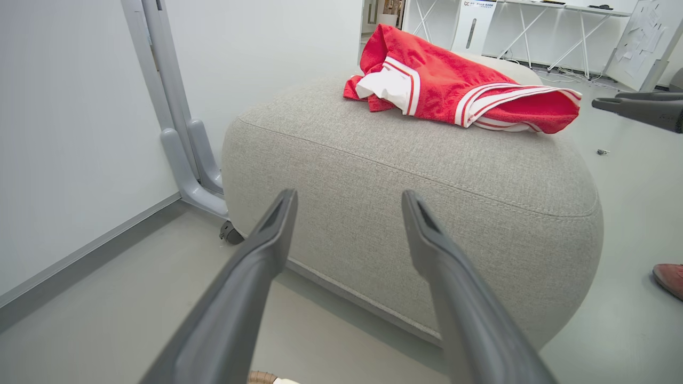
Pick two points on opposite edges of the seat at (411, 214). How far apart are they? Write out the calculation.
Real size ≈ 50.9 cm
Edge pixels: (220, 162), (597, 265)
Size in pixels = √((597 − 220)² + (265 − 162)²) = 391 px
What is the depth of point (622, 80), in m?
1.945
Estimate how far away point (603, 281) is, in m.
0.563
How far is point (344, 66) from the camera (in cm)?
119.0
